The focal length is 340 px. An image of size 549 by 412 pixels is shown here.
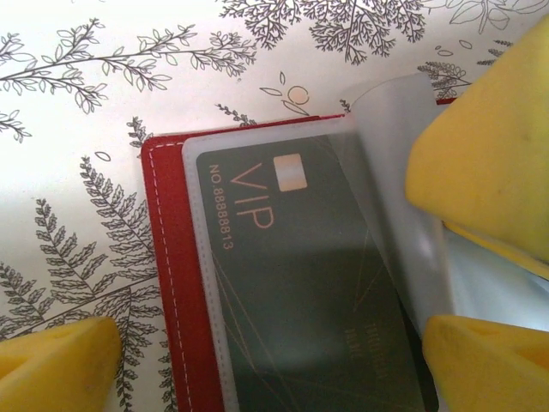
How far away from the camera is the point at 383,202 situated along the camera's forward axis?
0.100m

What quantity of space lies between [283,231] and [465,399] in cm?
6.1

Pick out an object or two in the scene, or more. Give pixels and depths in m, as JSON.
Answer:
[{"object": "dark credit card", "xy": [292, 283], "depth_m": 0.094}, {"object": "red card holder", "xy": [167, 283], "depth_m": 0.094}]

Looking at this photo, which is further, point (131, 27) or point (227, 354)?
point (131, 27)

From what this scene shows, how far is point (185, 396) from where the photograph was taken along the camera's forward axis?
0.089 metres

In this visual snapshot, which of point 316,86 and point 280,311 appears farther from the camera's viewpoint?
point 316,86

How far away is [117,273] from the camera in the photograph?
0.099m

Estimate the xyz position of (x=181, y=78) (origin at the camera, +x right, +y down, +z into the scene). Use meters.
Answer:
(-0.033, -0.044, 0.114)

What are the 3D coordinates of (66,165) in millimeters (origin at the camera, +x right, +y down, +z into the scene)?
(-66, -13, 104)

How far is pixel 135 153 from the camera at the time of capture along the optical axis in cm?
10.7

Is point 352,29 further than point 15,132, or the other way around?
point 352,29

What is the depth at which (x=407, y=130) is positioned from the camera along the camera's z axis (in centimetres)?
10.0

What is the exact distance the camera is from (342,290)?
0.312 ft

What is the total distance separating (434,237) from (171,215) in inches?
2.99

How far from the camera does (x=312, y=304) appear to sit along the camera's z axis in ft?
0.307

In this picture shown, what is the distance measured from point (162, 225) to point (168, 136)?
0.028m

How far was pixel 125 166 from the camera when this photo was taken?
10.6 centimetres

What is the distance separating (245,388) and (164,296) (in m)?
0.033
